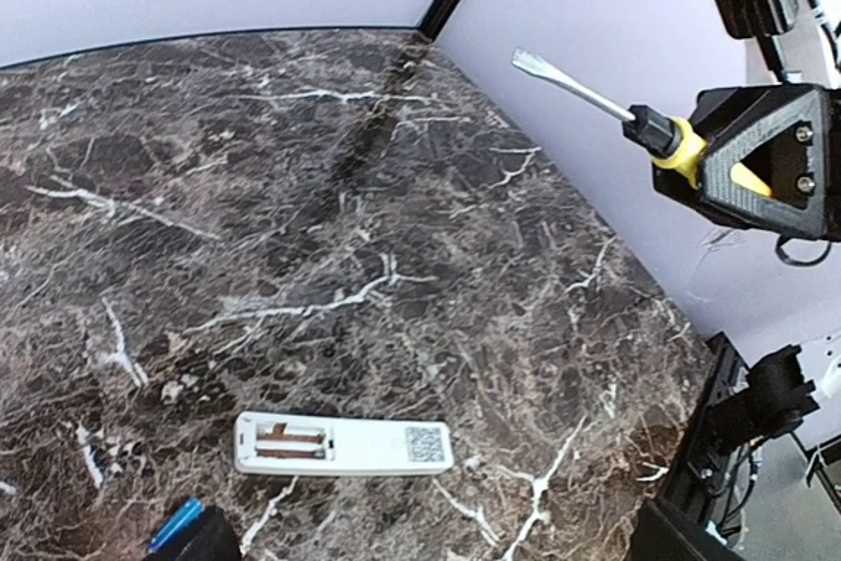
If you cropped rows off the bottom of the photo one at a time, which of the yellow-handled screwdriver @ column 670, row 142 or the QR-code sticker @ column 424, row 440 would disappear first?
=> The QR-code sticker.
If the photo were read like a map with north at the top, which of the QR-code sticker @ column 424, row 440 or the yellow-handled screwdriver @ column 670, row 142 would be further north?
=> The yellow-handled screwdriver.
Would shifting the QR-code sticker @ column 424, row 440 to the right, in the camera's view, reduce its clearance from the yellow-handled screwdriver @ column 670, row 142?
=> Yes.
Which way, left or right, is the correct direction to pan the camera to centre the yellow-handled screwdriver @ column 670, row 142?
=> Right.
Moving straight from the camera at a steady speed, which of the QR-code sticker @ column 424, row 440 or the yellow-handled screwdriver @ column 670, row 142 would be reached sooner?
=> The yellow-handled screwdriver.
